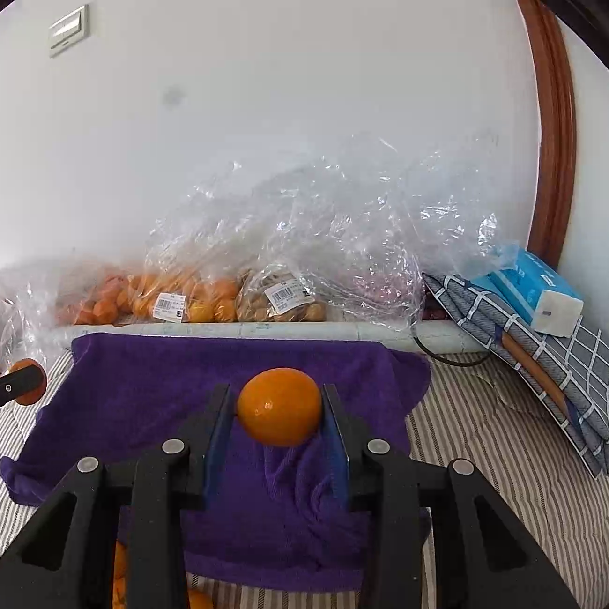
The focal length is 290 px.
1. If I add a logo on one half, which half makes it overlap the part of the striped bed cover at (479,413), left or right?
right
2. Which side of centre, right or left, is the only one the part of the striped bed cover at (479,413) is present in?
right
